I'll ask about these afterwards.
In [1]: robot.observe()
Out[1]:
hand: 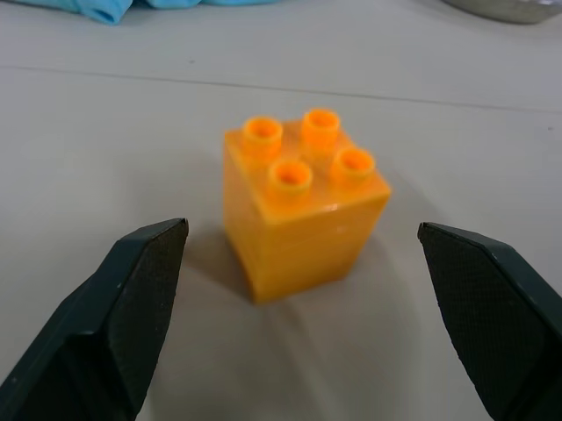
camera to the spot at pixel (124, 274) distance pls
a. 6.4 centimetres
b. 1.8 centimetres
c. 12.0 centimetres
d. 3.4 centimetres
a

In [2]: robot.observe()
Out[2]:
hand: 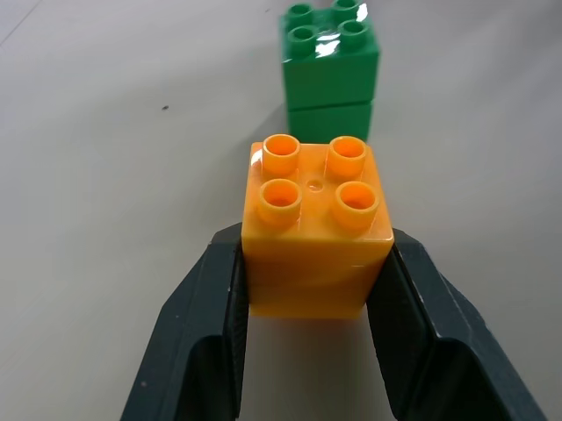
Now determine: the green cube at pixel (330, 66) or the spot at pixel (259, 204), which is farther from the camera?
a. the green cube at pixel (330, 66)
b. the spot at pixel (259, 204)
a

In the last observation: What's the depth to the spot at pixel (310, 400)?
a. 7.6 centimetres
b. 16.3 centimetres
a

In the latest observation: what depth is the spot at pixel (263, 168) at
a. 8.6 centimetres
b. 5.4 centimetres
a

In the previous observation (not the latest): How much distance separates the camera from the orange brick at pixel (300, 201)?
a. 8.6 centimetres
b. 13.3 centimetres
a

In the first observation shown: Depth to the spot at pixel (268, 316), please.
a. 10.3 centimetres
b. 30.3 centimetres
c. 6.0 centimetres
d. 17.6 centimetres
a

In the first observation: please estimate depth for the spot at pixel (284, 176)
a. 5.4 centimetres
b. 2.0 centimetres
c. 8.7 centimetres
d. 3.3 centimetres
c

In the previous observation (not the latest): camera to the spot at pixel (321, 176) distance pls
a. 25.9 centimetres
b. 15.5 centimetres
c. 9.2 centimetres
c

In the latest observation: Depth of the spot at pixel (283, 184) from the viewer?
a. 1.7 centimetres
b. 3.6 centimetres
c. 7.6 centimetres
c

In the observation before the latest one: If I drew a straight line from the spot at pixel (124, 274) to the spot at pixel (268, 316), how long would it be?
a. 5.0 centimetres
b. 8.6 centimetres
a

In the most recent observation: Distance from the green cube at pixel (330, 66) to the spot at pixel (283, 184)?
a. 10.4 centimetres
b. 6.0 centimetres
b

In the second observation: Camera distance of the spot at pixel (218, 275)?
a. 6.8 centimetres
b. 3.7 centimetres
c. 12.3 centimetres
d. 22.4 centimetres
a

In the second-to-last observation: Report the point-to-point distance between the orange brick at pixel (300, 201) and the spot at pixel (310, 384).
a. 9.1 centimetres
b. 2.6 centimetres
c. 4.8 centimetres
c

